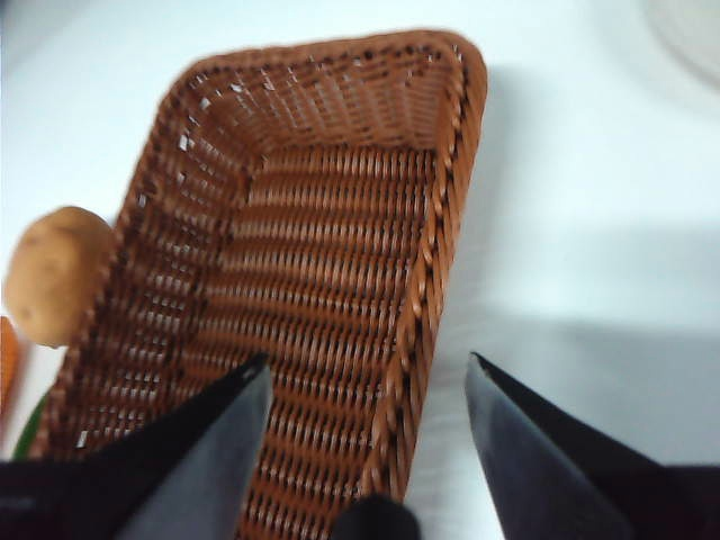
[request] So how far away from us is the basket at 327,259 in this picture?
Options: 56.5 cm | 28.1 cm
[reply] 28.1 cm
[request] Of the two, the point at 424,68 and the potato at 55,273, which is closest to the camera?
Options: the potato at 55,273 | the point at 424,68
[reply] the point at 424,68
[request] Range to the point at 533,248?
Options: 88.4 cm | 165.9 cm | 25.1 cm | 47.1 cm
[reply] 25.1 cm
